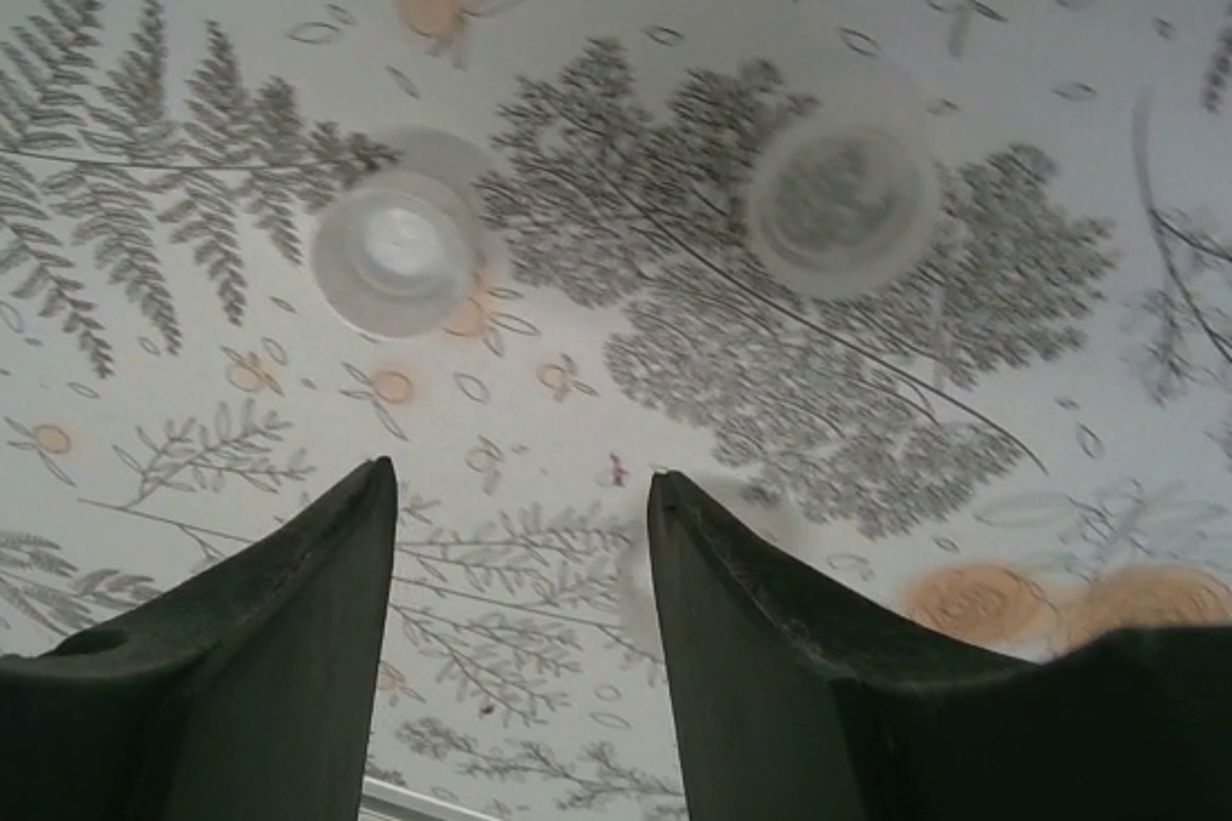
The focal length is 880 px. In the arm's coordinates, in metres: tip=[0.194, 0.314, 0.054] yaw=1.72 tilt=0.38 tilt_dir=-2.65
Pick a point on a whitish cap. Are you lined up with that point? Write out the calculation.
Whitish cap: pixel (399, 254)
Where the gripper would land: (550, 364)
Error right in the image ≈ -0.031 m
Error up in the image ≈ 0.025 m
Image right, in the arm's axes = (cos(yaw), sin(yaw)) = (cos(1.72), sin(1.72)) = (-0.149, 0.989)
Image up, in the arm's axes = (-sin(yaw), cos(yaw)) = (-0.989, -0.149)
Move = error right × image right + error up × image up = -0.031 × (-0.149, 0.989) + 0.025 × (-0.989, -0.149) = (-0.020, -0.034) m
Goal = tip + move = (0.194, 0.314) + (-0.020, -0.034) = (0.174, 0.280) m
Distance to move = √((-0.020)² + (-0.034)²) = 0.039 m
Lined up (within 0.02 m)? 0.039 ≥ 0.02, so no
